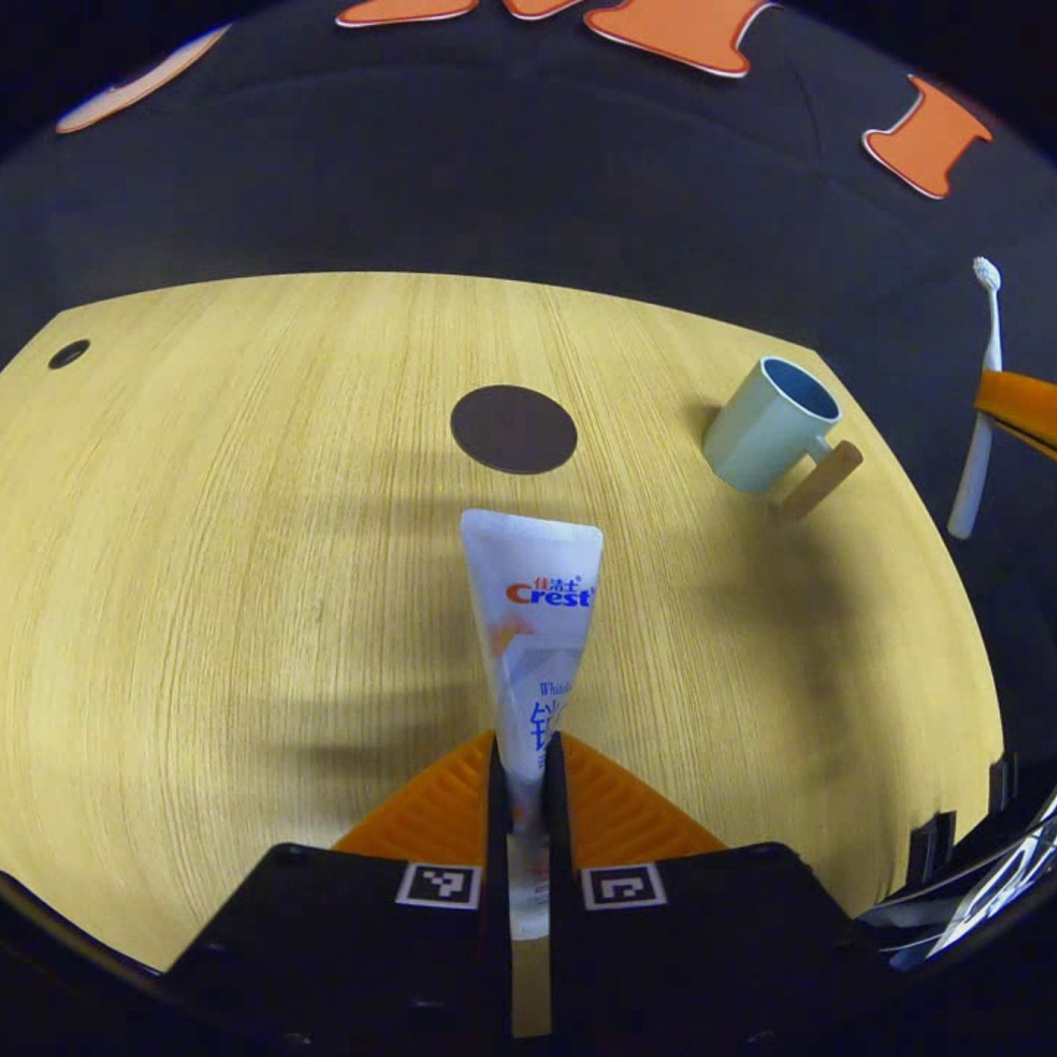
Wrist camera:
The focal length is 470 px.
How much jaw opening does the dark round coaster located at (516, 430) require (centimetres)? Just the number. Answer: 10.9
how far is it the cup located at (769, 427) to the dark round coaster located at (516, 430)
(Unit: centimetres) Just the number. Answer: 21.8
How far is the cup from me, looking through this camera (centimetres)? Just the number. Answer: 34.6
